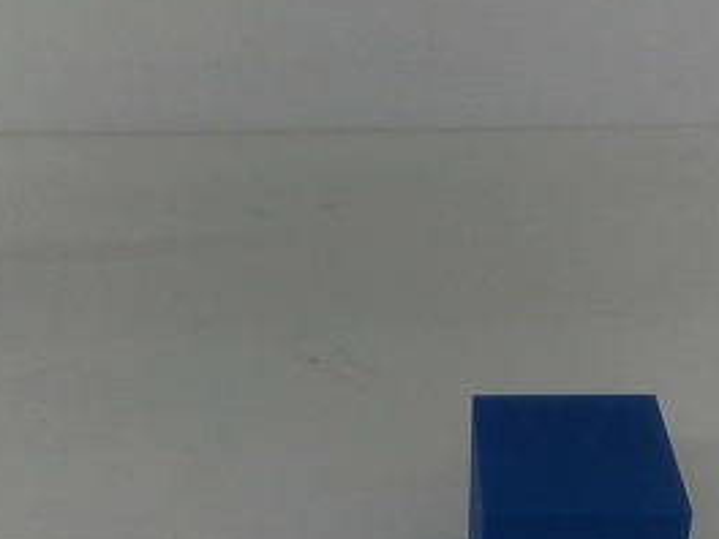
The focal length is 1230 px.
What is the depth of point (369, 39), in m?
0.62
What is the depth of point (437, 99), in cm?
63.3
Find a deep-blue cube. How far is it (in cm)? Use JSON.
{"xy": [581, 513], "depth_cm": 29.4}
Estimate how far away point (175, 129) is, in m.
0.64
